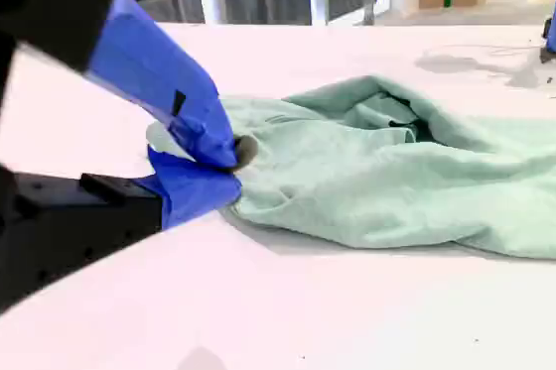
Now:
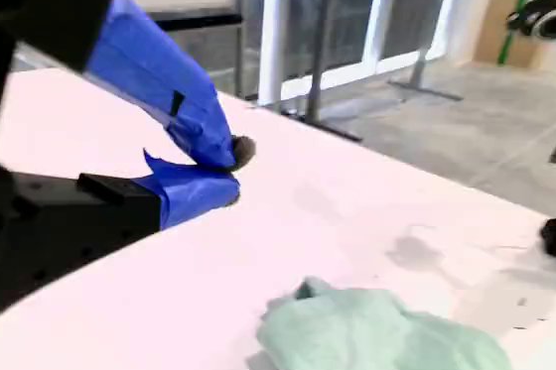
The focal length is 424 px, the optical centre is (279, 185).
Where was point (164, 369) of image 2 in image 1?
[79, 284]
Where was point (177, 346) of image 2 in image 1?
[99, 262]
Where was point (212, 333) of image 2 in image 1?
[149, 245]
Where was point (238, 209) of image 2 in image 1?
hidden
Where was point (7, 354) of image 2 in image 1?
out of view
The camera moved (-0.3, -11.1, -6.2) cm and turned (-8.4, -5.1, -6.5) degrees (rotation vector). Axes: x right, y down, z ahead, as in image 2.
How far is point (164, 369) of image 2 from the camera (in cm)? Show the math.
Same point in image 1: (79, 284)
Lens distortion: too large to triangulate
Depth by eye ≈ 25.8 cm
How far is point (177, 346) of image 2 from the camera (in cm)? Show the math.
Same point in image 1: (99, 262)
Lens distortion: too large to triangulate
Depth by eye ≈ 27.1 cm
